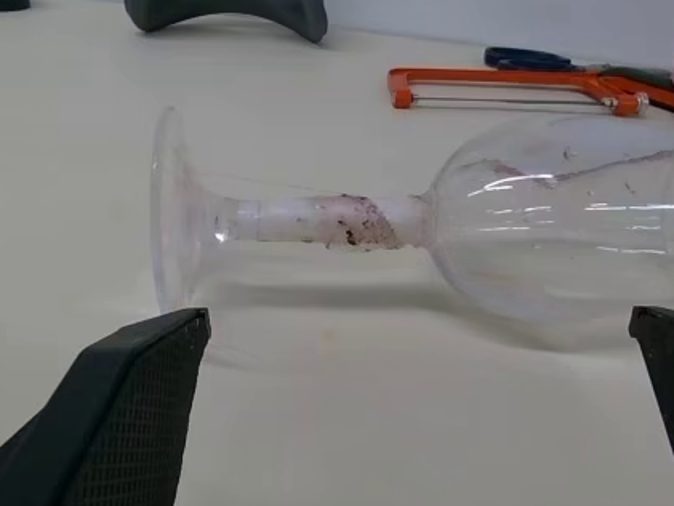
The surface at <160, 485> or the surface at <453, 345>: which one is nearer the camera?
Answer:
The surface at <160, 485> is closer.
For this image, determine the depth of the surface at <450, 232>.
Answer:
Estimated at 20.1 centimetres.
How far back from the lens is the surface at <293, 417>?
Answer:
Maybe 17.3 centimetres.
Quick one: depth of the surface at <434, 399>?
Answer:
About 18.1 centimetres from the camera.
